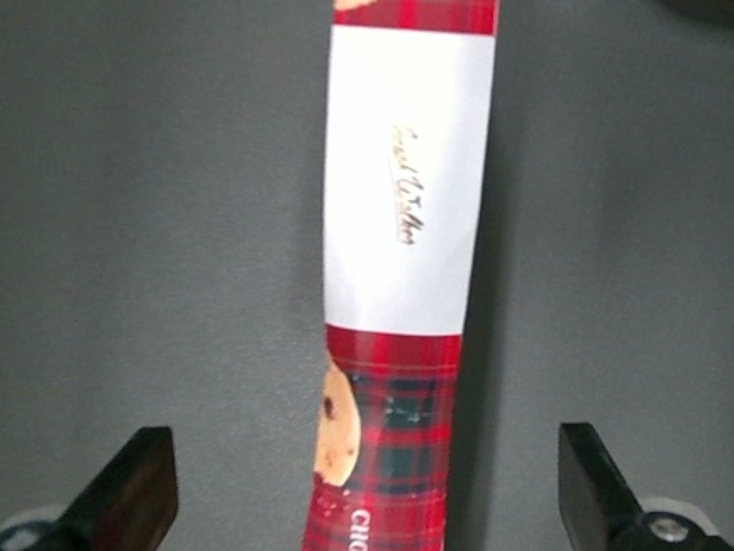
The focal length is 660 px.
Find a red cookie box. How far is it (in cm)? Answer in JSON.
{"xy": [402, 258], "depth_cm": 15.4}
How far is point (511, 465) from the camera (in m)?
0.244
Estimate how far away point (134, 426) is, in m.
0.254
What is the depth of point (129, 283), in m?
0.251
